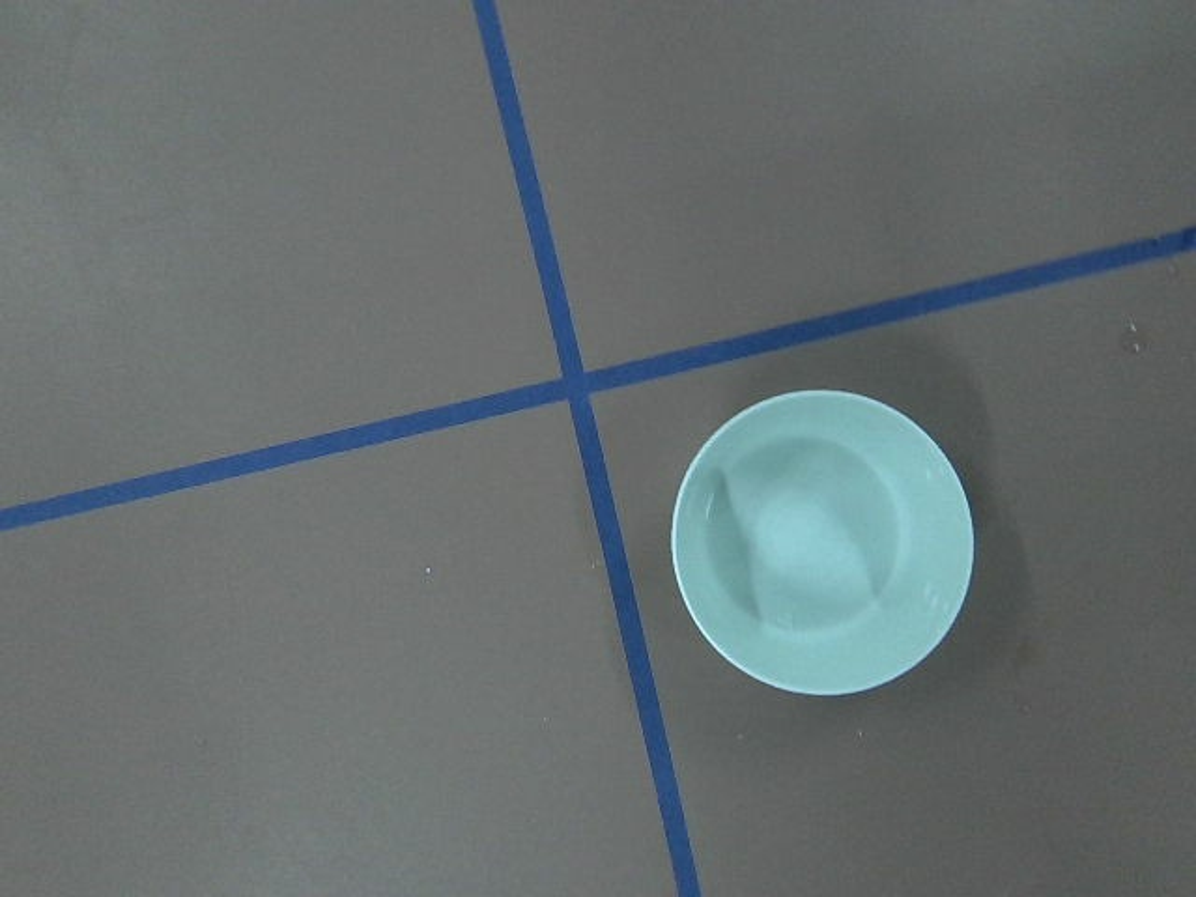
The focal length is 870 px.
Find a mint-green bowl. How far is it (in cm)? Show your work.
Position in the image: (825, 518)
Endpoints: (822, 391), (822, 694)
Size in the image = 694 - 391 = 303 px
True size ≈ 12.9 cm
Depth = focal length * true size / size in the image = 870 * 12.9 / 303 = 37.0 cm
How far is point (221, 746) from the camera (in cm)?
40.4
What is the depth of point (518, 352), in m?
0.40
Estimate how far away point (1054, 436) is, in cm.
38.7
